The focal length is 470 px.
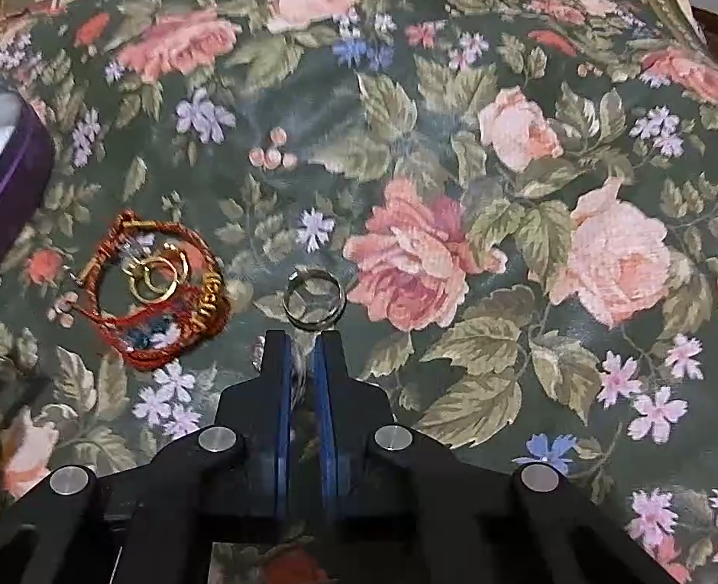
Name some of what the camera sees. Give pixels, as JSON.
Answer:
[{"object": "silver ring", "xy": [295, 320]}]

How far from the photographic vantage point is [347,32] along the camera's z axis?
0.20 m

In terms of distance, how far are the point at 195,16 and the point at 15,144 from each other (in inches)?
4.52

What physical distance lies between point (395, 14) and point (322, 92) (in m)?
0.08

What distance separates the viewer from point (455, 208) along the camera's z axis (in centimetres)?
16.7

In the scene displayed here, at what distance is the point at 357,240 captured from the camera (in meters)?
0.17

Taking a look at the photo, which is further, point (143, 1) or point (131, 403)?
point (143, 1)

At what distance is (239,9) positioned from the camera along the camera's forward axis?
21.0 centimetres

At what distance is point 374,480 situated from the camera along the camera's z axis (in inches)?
3.10

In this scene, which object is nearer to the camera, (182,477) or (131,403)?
(182,477)

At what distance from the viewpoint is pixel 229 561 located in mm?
121

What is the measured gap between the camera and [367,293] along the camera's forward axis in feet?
0.53

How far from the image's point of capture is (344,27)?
0.658ft

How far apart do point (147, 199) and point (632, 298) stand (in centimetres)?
18.2

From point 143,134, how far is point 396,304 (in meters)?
0.13

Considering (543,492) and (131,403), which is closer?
(543,492)

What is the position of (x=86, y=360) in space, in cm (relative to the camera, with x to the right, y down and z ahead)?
(-9.6, 2.7, 14.9)

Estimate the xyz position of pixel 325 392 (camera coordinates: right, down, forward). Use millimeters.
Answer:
(-7, 22, 101)
